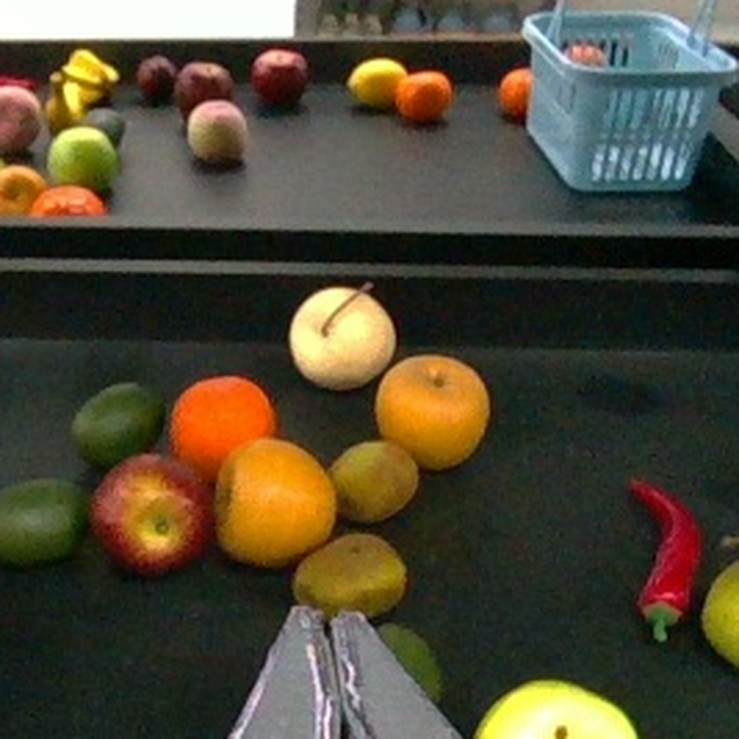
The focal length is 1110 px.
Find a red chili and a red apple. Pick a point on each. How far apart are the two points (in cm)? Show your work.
Red chili: at (665, 596), depth: about 69.3 cm
Red apple: at (150, 502), depth: about 70.8 cm
Offset across the image: about 33.1 cm
Depth offset = 70.8 - 69.3 = 1.5 cm
Straight-line distance = sqrt(offset across the image^2 + depth offset^2) = sqrt(33.1^2 + 1.5^2) = 33.1 cm
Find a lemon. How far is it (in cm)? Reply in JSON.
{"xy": [377, 78], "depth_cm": 181.9}
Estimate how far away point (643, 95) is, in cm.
136.7
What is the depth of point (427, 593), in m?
0.723
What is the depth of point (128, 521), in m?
0.707
